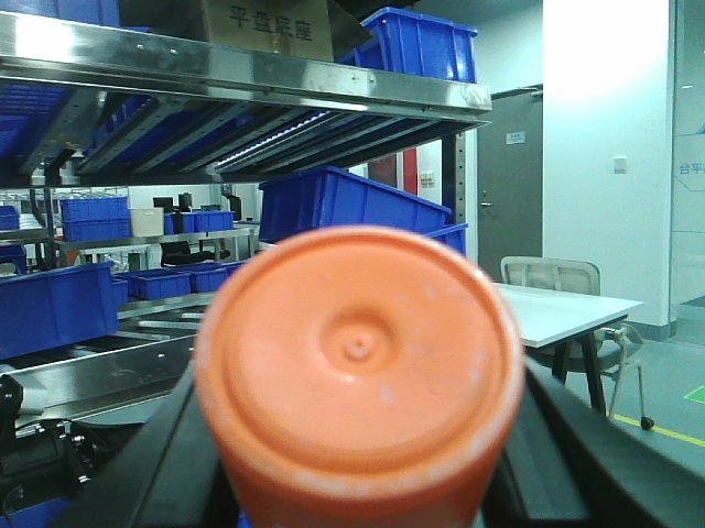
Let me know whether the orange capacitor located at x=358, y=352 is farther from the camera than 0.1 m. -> no
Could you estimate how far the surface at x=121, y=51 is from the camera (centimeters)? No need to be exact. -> Maybe 84 cm.
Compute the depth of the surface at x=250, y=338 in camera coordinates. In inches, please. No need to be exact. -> The camera is 3 in from the surface at x=250, y=338.
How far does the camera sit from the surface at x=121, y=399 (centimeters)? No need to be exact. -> Somewhere near 101 cm.
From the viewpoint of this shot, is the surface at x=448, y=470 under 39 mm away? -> no
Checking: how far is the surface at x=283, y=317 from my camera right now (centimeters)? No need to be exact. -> I'd estimate 8 cm.
